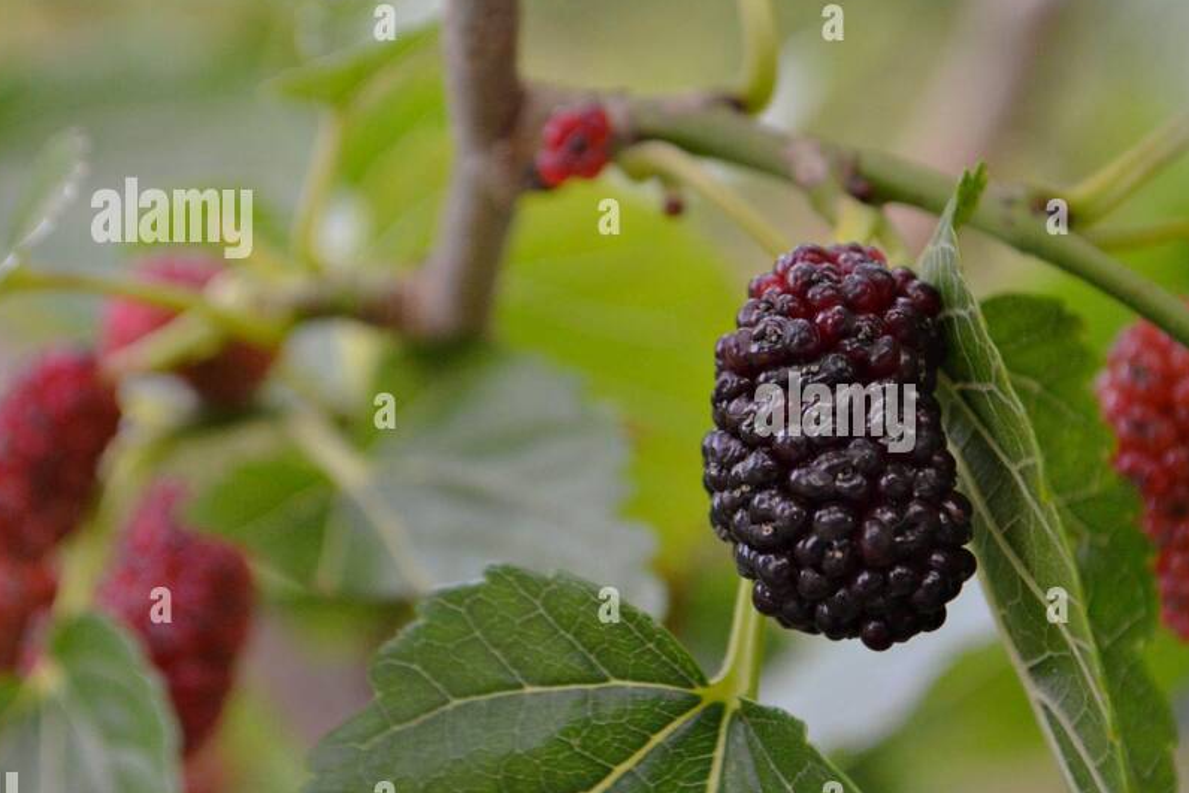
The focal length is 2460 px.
Is the brown tree branch at (480, 111) or is the heart-shaped leaf at (1062, 633) the farther one from the camera? brown tree branch
